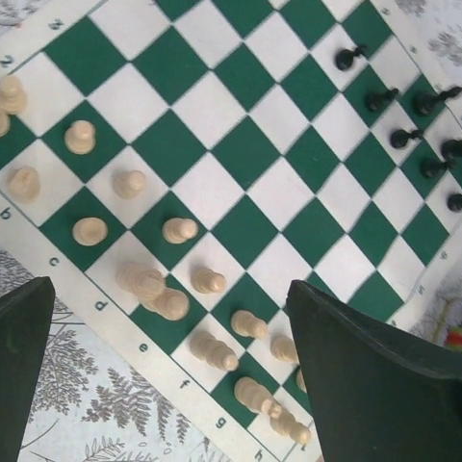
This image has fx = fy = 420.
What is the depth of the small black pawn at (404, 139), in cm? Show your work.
Actual size ≈ 2.2 cm
Edges: (390, 139), (421, 139)
Size in pixels = 421 - 390 = 31 px
Depth = focal length * actual size / size in pixels = 420 * 2.2 / 31 = 29.8 cm
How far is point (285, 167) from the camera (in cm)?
28.6
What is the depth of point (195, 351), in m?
0.258
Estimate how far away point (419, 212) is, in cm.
32.2
